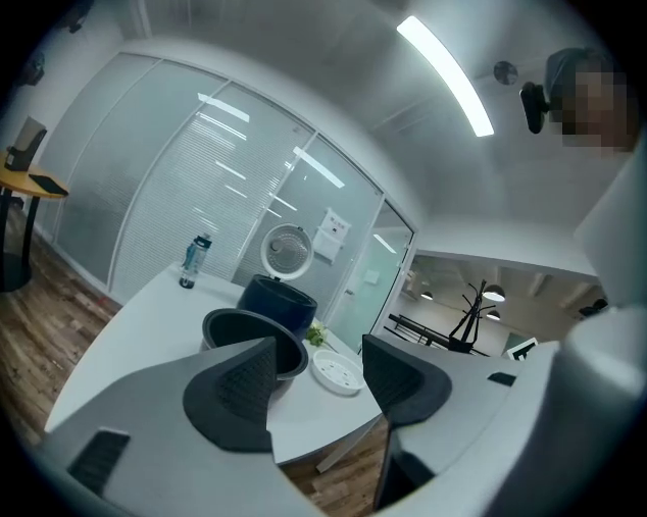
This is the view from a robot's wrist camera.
Query: Estimate depth: point column 405, row 200. Give it in meters.
Result: approximately 2.08m
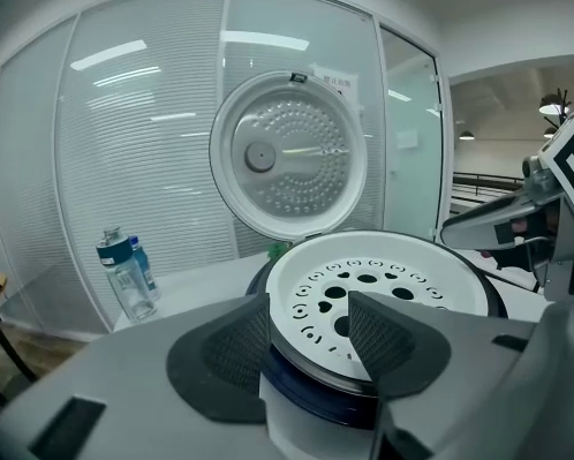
Query: Estimate depth: point column 362, row 333. Give it in meters.
Result: approximately 0.08m
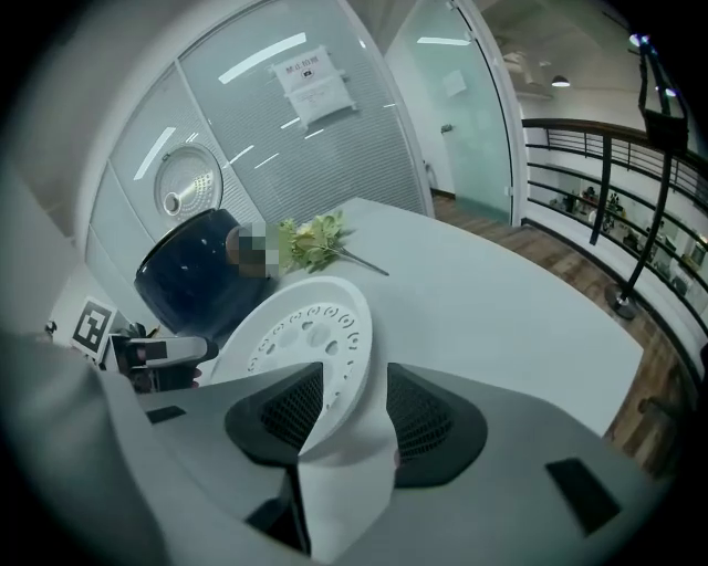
Query: Estimate depth: point column 277, row 374. Give it in meters.
Result: approximately 0.08m
